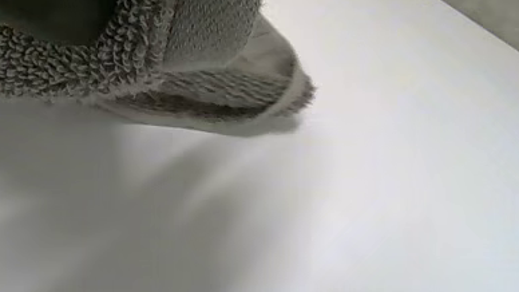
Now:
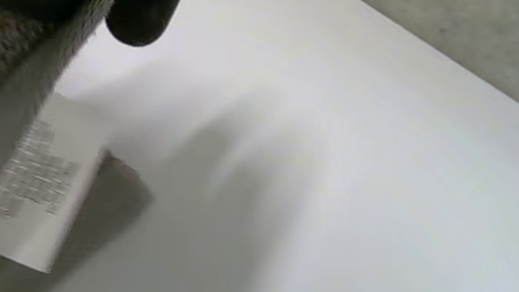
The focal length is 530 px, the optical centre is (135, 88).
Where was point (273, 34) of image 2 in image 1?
[418, 60]
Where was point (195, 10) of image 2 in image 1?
[359, 41]
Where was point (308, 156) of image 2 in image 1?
[465, 162]
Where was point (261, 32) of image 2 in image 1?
[409, 59]
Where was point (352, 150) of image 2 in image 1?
[496, 160]
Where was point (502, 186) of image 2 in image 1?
out of view
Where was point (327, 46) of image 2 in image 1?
[459, 70]
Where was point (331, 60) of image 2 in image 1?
[465, 83]
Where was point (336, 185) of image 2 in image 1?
[489, 186]
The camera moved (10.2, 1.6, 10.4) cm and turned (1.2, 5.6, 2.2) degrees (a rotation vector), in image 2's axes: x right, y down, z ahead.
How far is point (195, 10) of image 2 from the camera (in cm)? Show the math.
Same point in image 1: (359, 41)
Lens distortion: small
Without the rotation = (359, 41) rotated by (-1.2, -5.6, -2.2) degrees = (298, 46)
Disparity in x = 298 - 195 = 103 px
Pixels from centre = 298 - 135 = 163 px
Depth = (focal length * move right - pixels from centre * move ahead) / disparity = (530 * 10.2 - 163 * 10.4) / 103 = (5406 - 1695.2) / 103 = 3710.8 / 103 = 36.0 cm
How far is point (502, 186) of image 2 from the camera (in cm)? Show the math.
Same point in image 1: out of view, so can't triangulate
Depth by eye ~ 33.4 cm
